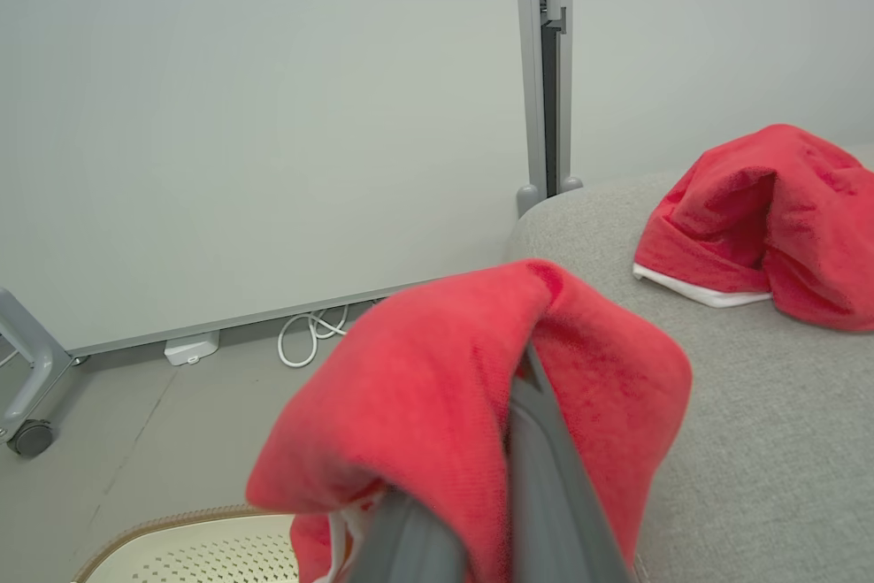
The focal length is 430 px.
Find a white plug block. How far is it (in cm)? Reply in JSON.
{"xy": [188, 349], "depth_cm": 84.6}
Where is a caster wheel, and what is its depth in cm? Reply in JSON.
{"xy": [29, 438], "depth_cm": 69.4}
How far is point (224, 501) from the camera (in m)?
0.611
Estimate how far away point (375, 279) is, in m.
0.820
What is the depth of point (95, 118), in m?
0.578
